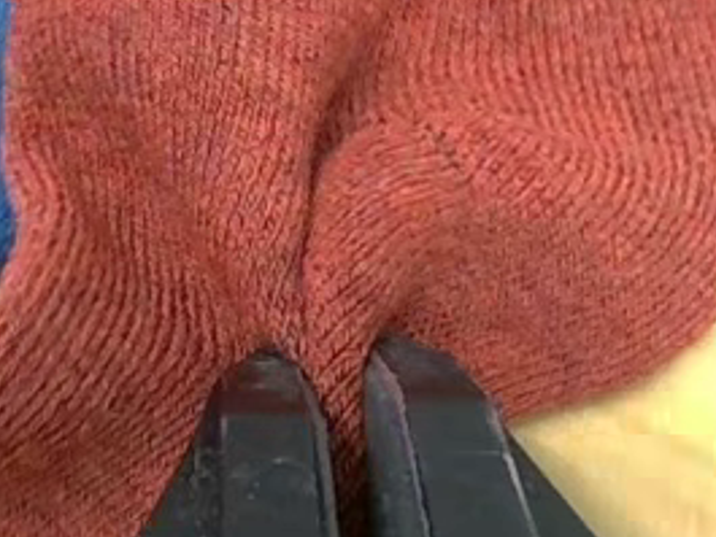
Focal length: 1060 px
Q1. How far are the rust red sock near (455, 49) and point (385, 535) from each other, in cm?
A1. 5.8 cm

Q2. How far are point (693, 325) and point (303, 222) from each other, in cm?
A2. 3.9 cm

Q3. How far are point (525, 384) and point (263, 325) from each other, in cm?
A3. 2.6 cm

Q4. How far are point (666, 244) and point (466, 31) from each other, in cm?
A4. 3.1 cm

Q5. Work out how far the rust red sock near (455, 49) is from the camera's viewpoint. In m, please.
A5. 0.114 m

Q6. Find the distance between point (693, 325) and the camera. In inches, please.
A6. 4.2 in

